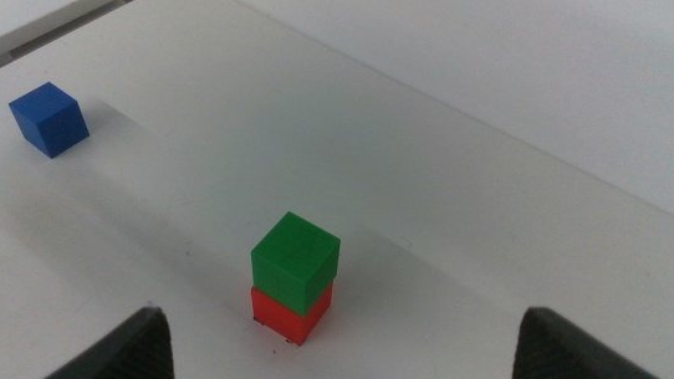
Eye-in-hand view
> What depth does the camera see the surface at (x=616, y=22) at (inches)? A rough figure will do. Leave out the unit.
21
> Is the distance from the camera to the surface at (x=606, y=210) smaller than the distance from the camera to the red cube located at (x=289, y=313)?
nope
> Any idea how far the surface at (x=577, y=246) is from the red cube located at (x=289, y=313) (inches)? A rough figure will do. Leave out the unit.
12
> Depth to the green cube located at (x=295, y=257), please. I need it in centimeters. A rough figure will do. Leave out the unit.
41
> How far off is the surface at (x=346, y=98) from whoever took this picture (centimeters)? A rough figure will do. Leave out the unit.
68
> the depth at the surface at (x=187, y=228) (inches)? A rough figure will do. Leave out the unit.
21
